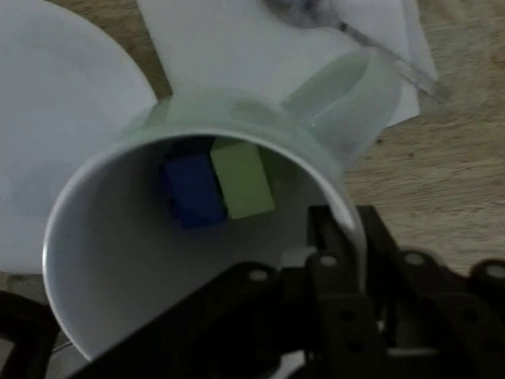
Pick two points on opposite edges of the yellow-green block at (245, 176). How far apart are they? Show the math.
True span ~ 1.9 cm
Edge pixels: (220, 184), (264, 171)
Apparent span = sqrt((264 - 220)**2 + (184 - 171)**2) = 46 px
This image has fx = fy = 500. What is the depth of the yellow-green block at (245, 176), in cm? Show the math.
Depth = focal length * true span / apparent span = 500 * 1.9 / 46 = 20.7 cm
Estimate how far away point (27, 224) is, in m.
0.32
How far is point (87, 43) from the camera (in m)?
0.28
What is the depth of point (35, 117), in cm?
29.6
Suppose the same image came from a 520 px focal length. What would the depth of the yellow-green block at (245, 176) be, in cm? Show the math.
Depth = focal length * true span / apparent span = 520 * 1.9 / 46 = 21.5 cm
